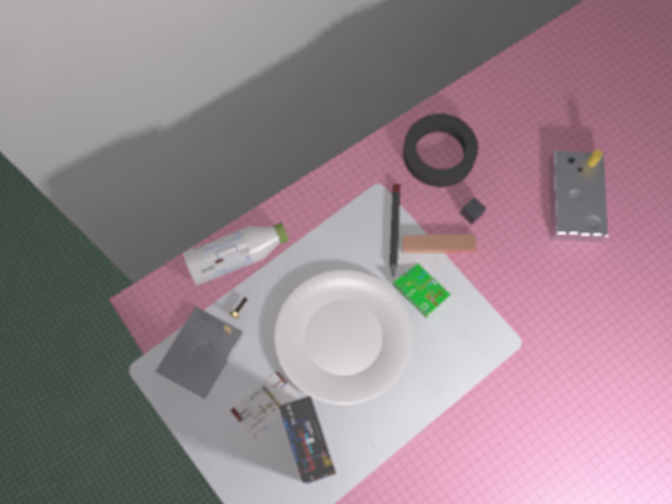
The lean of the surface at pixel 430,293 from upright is 69 deg.
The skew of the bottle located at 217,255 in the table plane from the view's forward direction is 68 deg.
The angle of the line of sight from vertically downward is 21 deg.
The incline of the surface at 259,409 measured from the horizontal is 0 deg.
